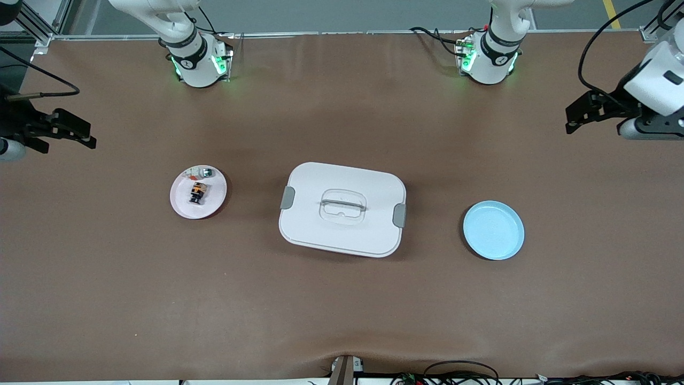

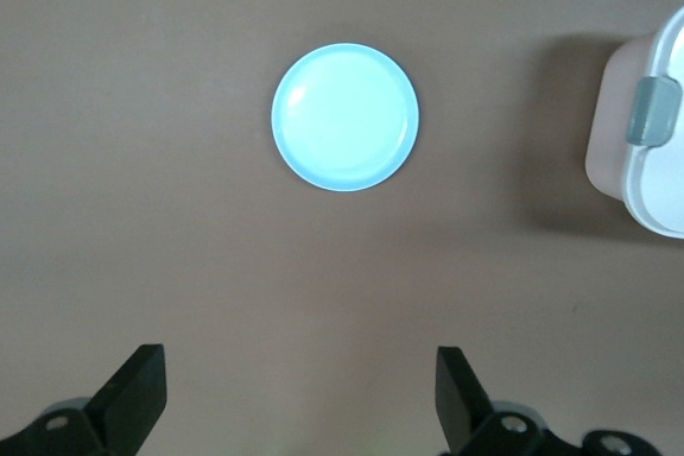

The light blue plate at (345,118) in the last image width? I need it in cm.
18.7
